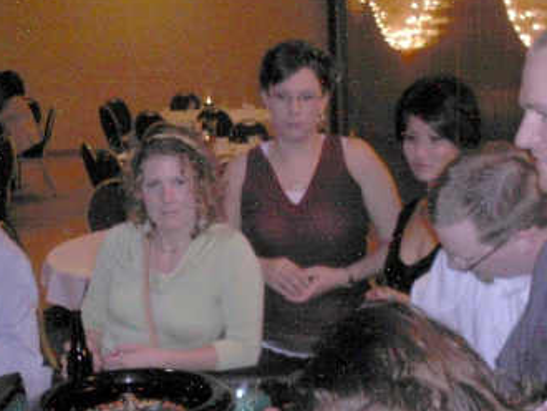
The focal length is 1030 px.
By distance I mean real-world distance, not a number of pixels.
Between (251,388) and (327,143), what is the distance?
1.01 meters

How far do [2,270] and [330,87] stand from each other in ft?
3.88

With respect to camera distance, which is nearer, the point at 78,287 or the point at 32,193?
the point at 78,287

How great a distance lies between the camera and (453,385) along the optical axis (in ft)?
4.03

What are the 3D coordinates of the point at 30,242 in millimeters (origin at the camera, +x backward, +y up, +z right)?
(-8274, -301, -1940)

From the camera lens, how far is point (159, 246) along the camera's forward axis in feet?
9.36

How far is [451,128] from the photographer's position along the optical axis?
3.06 metres

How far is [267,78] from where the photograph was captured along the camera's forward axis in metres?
3.24

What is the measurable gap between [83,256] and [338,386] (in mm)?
3058

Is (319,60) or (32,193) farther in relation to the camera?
(32,193)

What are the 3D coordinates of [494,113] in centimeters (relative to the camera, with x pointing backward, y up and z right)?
(-469, 42, 102)

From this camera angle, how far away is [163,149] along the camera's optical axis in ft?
9.18

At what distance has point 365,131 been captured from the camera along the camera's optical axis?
30.5 ft

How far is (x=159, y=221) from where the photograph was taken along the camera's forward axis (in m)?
2.83

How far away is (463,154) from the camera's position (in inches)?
84.1

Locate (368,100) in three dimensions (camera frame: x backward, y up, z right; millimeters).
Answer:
(-9291, 949, 864)

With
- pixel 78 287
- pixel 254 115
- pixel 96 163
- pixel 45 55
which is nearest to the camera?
pixel 78 287

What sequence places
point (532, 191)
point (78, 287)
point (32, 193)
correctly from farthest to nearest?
point (32, 193) → point (78, 287) → point (532, 191)

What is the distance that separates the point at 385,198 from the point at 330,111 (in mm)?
8428

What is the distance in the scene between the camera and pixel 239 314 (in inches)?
110

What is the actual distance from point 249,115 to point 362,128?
119 cm

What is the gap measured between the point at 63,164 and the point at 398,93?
613 cm

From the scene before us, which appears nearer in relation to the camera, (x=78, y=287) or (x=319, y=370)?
(x=319, y=370)
